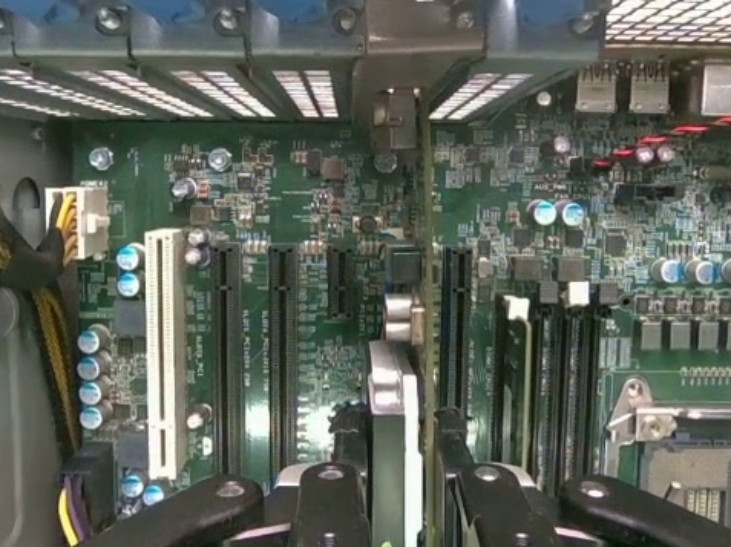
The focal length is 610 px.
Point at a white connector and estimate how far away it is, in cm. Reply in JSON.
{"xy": [164, 327], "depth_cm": 20.3}
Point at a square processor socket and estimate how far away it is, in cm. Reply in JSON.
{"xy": [711, 445], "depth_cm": 21.9}
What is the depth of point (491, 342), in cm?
21.8
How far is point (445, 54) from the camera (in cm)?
10.8
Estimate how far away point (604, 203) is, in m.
0.216
